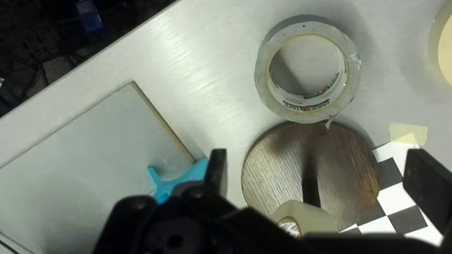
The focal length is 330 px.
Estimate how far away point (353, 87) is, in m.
0.325
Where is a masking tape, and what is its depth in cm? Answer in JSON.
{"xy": [409, 133], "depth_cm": 39.0}
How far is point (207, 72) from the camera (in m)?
0.386
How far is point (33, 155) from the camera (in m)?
0.452
